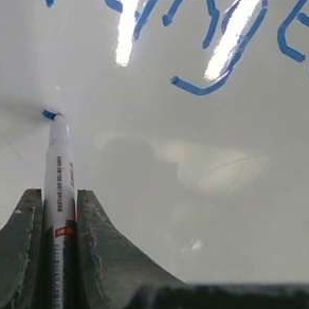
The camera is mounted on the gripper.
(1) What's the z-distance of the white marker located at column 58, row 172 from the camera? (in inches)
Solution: ~6.0in
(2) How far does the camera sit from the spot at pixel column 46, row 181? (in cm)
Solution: ~14.8cm
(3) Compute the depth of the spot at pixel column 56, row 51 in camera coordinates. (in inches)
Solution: ~7.3in
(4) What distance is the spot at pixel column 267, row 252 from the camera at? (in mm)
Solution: ~268mm
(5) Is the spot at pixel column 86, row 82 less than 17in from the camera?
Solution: yes
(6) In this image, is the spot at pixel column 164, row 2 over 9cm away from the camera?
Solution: yes
